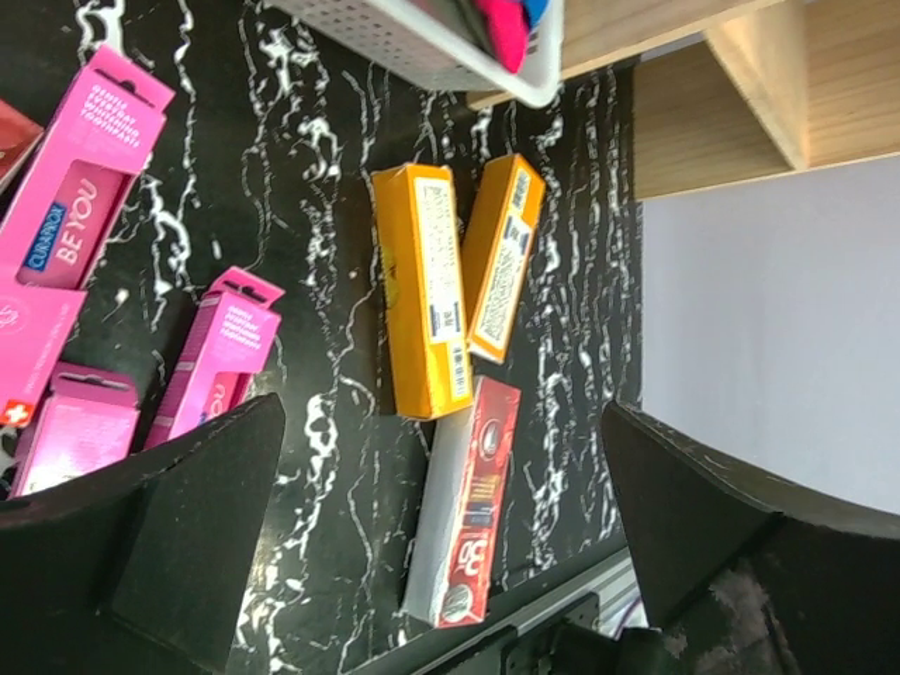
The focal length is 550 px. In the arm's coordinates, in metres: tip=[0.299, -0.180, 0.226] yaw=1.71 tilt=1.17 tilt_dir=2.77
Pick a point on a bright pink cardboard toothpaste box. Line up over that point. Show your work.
Bright pink cardboard toothpaste box: pixel (82, 432)
Spot straight below the gripper: (137, 393)
Gap right in the picture ≈ -0.033 m
Gap up in the picture ≈ -0.016 m
Picture right, in the arm's axes = (cos(yaw), sin(yaw)) = (cos(1.71), sin(1.71)) = (-0.139, 0.990)
Picture up, in the arm's axes = (-sin(yaw), cos(yaw)) = (-0.990, -0.139)
Move = gap right * picture right + gap up * picture up = -0.033 * (-0.139, 0.990) + (-0.016) * (-0.990, -0.139) = (0.020, -0.030) m
New position = tip + move = (0.299, -0.180) + (0.020, -0.030) = (0.319, -0.210) m
Length of the move = sqrt(0.020^2 + (-0.030)^2) = 0.036 m
Lined up before moving (within 0.02 m)? 0.036 >= 0.02, so no
